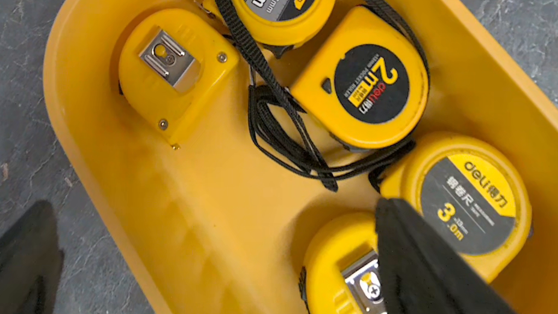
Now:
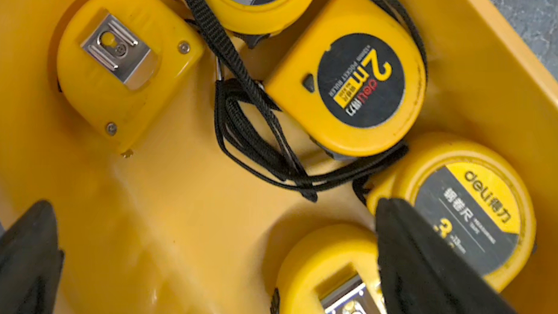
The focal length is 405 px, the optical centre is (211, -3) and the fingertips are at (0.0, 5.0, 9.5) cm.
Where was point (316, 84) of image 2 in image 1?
[333, 87]
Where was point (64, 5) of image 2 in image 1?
[124, 23]
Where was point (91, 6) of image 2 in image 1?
[146, 24]
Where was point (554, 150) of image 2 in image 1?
[542, 145]
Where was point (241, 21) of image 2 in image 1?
[269, 34]
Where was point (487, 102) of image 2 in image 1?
[482, 102]
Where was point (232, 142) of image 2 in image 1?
[263, 138]
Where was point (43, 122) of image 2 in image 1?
[106, 120]
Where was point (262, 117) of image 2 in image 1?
[288, 117]
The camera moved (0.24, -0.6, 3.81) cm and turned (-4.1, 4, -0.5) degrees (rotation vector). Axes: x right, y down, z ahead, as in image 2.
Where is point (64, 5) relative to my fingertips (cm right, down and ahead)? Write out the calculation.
In image 1: (124, 23)
Lens distortion: small
Without the rotation = (124, 23) rotated by (4.1, -4, 0.5) degrees = (94, -7)
Disparity in x = 94 - 64 = 30 px
Pixels from centre = 94 - 211 = -117 px
Depth = (focal length * move right - pixels from centre * move ahead) / disparity = (405 * 0.24 - (-117) * 3.81) / 30 = (97.2 - (-445.77)) / 30 = 542.97 / 30 = 18.1 cm
Right of the camera = (x - centre x) * depth / focal length = (64 - 211) * 18.1 / 405 = -6.6 cm
Down from the camera = (y - centre y) * depth / focal length = (5 - (-3)) * 18.1 / 405 = 0.4 cm
From the fingertips = (right, down, depth) - fingertips = (-6.6, 0.4, 18.1) - (0.0, 5.0, 9.5) = (-6.6, -4.6, 8.6) cm
If I closed now, would that point be between the fingertips? no
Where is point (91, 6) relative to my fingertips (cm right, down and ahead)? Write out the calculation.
In image 1: (146, 24)
Lens distortion: small
Without the rotation = (146, 24) rotated by (4.1, -4, 0.5) degrees = (117, -6)
Disparity in x = 117 - 91 = 26 px
Pixels from centre = 117 - 211 = -94 px
Depth = (focal length * move right - pixels from centre * move ahead) / disparity = (405 * 0.24 - (-94) * 3.81) / 26 = (97.2 - (-358.14)) / 26 = 455.34 / 26 = 17.5 cm
Right of the camera = (x - centre x) * depth / focal length = (91 - 211) * 17.5 / 405 = -5.2 cm
Down from the camera = (y - centre y) * depth / focal length = (6 - (-3)) * 17.5 / 405 = 0.4 cm
From the fingertips = (right, down, depth) - fingertips = (-5.2, 0.4, 17.5) - (0.0, 5.0, 9.5) = (-5.2, -4.6, 8.0) cm
If I closed now, would that point be between the fingertips? no
